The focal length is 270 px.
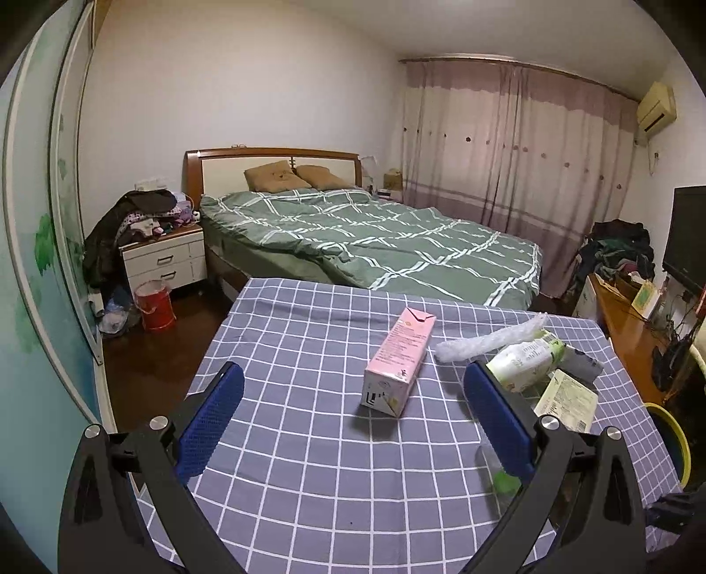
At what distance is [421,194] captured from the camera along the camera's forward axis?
3117mm

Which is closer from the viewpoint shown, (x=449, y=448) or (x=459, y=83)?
(x=449, y=448)

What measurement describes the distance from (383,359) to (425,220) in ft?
6.07

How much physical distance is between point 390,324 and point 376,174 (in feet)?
10.76

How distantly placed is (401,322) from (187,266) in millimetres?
1723

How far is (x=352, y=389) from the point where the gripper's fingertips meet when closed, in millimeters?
145

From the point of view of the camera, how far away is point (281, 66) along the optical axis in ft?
5.79

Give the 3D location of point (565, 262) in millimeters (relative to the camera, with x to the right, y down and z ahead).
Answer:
(2250, -307, 2160)

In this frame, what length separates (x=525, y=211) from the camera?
2368mm

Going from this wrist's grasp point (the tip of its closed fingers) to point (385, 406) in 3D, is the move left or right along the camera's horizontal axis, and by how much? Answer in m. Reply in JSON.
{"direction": "right", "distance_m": 0.032}

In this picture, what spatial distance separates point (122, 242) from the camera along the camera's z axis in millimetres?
1191

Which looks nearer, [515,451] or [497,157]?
[515,451]

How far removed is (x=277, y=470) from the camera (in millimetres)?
172

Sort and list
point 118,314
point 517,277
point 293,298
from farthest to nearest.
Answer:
point 118,314
point 517,277
point 293,298

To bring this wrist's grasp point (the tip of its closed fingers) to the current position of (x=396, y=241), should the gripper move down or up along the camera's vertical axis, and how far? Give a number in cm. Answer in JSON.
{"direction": "up", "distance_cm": 28.2}

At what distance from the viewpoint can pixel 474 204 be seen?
2.74m

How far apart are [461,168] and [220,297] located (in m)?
2.80

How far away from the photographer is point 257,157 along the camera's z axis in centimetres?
198.4

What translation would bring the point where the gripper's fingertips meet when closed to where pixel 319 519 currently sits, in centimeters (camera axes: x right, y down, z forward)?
(-2.1, 12.4, 0.8)

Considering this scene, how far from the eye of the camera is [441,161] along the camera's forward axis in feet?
9.29

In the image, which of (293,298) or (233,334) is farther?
(293,298)

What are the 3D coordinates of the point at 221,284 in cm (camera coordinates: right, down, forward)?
(-83.6, -4.5, 162.3)

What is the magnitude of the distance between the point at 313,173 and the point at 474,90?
2.15 m

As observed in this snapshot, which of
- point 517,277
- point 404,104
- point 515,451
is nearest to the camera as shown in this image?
point 515,451

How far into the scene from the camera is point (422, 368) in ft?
0.97

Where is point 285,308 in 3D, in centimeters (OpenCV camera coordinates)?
(-8.9, 2.3, 36.5)

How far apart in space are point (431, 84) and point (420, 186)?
1.41 metres
